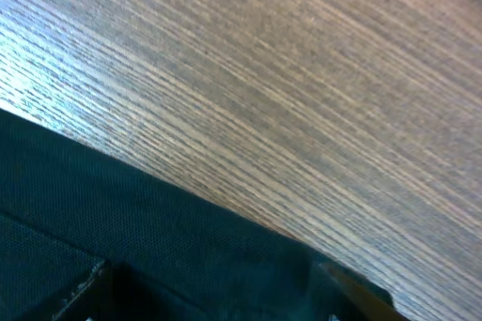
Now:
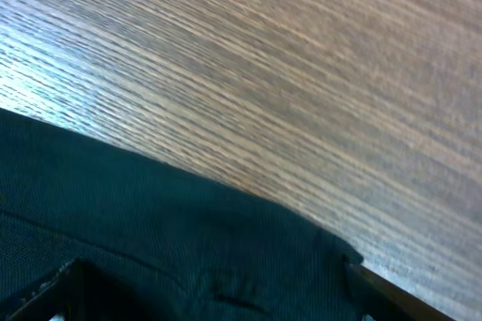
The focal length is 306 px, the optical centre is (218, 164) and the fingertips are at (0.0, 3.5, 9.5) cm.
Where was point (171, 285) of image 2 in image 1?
[202, 318]
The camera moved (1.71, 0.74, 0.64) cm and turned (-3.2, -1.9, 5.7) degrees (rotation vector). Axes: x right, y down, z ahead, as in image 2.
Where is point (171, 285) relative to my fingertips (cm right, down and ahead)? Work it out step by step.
Same point in image 1: (202, 318)
Lens distortion: small
With the camera's turn undone = (202, 318) rotated by (3.2, 1.9, -5.7) degrees = (227, 297)
Parallax in x = 227 − 171 = 56 px
Pixels from centre = 227 − 218 = 9 px
Depth = (focal length × move right − pixels from centre × move ahead) / parallax = (306 × 1.71 − 9 × 0.64) / 56 = (523.26 − 5.76) / 56 = 517.5 / 56 = 9.2 cm
Right of the camera = (x − centre x) × depth / focal length = (171 − 218) × 9.2 / 306 = -1.4 cm
Down from the camera = (y − centre y) × depth / focal length = (285 − 164) × 9.2 / 306 = 3.6 cm
From the fingertips = (right, down, depth) − fingertips = (-1.4, 3.6, 9.2) − (0.0, 3.5, 9.5) = (-1.4, 0.1, -0.3) cm
Would the fingertips close on that exact spot? yes
